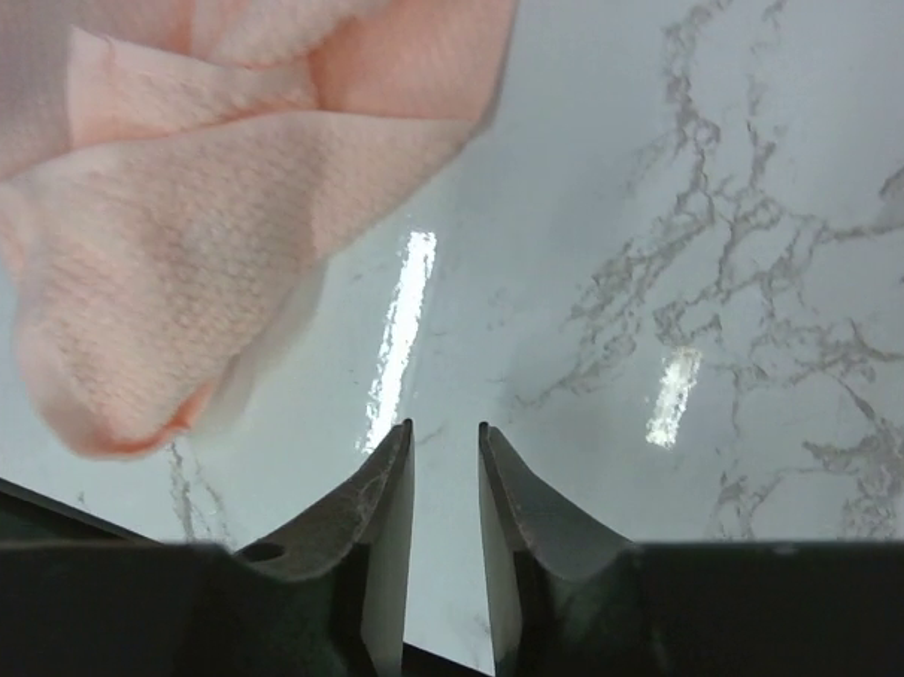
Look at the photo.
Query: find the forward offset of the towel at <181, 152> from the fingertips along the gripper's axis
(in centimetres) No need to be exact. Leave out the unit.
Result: 8
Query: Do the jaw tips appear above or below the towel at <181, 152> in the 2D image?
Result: below
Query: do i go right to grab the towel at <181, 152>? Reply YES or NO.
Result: NO
